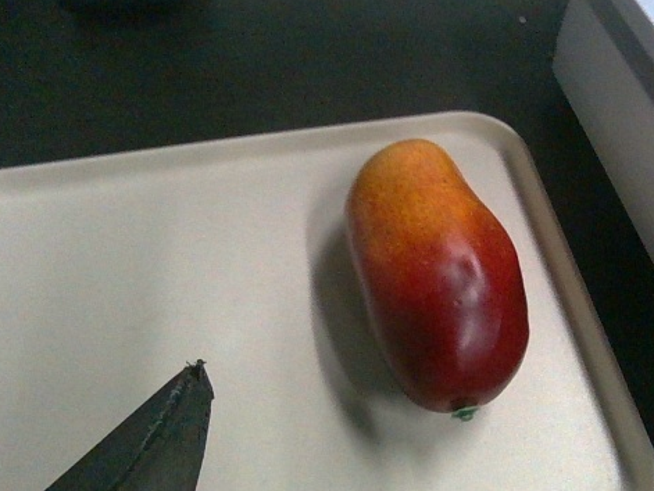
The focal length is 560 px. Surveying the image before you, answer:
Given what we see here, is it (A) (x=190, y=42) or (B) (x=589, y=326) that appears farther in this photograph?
(A) (x=190, y=42)

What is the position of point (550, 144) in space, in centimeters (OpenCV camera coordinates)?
(11.9, -5.4, 28.7)

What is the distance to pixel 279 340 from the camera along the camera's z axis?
0.783 ft

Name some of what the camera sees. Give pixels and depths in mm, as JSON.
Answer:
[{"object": "mango", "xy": [436, 275], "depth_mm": 183}]

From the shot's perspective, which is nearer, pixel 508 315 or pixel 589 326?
pixel 508 315

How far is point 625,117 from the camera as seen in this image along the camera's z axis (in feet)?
0.77

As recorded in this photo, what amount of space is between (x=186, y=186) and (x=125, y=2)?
17.7 centimetres

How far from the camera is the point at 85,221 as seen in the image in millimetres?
296

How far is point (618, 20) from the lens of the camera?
22.6cm

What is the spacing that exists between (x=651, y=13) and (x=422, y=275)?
0.14 meters

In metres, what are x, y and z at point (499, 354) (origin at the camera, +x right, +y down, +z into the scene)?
(0.056, 0.035, 0.176)

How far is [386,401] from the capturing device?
0.709 ft

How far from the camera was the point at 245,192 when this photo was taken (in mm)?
294

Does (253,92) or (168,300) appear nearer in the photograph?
(168,300)

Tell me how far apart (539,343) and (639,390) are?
1.63 inches

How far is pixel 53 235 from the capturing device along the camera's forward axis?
29.3cm

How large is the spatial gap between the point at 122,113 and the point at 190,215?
0.10 meters

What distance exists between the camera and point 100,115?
34.8 centimetres
